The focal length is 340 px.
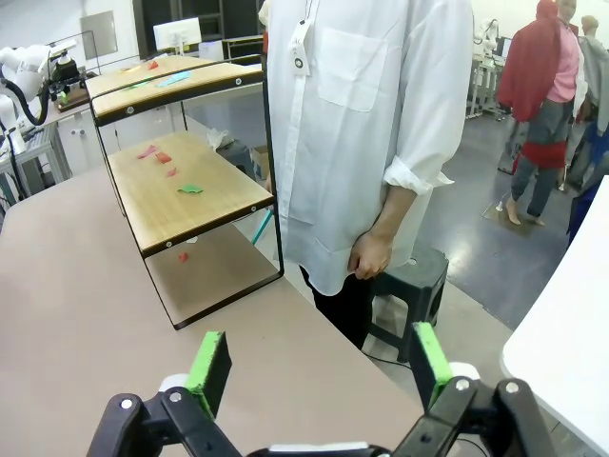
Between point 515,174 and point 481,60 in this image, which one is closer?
point 515,174

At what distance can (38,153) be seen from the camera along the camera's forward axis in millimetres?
1700

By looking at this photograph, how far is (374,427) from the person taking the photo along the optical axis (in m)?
0.375

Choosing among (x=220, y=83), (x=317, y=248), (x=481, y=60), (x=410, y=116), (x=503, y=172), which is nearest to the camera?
(x=220, y=83)

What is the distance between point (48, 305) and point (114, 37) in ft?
20.554

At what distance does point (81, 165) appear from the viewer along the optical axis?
277.2 cm

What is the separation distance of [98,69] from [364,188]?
20.017ft

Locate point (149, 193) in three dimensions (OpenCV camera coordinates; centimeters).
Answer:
(-25.3, -6.8, 51.6)

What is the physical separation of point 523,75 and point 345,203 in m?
1.745

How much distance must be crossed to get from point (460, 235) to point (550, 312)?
1598 millimetres

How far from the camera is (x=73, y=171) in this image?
108.93 inches

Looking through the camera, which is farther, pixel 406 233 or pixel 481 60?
pixel 481 60

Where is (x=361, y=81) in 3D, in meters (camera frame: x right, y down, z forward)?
(0.093, -0.258, 0.531)

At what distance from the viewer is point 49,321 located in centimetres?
49.8

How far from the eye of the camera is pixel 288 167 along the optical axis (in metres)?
0.723

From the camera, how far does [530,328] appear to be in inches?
18.45

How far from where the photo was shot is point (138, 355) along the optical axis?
0.458m

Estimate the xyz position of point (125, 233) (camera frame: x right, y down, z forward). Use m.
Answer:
(-0.407, -0.005, 0.702)

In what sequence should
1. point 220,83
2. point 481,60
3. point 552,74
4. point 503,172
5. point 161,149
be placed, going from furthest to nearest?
point 481,60, point 503,172, point 552,74, point 161,149, point 220,83

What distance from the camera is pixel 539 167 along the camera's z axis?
1867 millimetres

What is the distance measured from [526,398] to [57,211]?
105.9 cm

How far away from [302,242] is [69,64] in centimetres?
82.3

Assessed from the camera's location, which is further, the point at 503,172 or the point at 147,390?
the point at 503,172
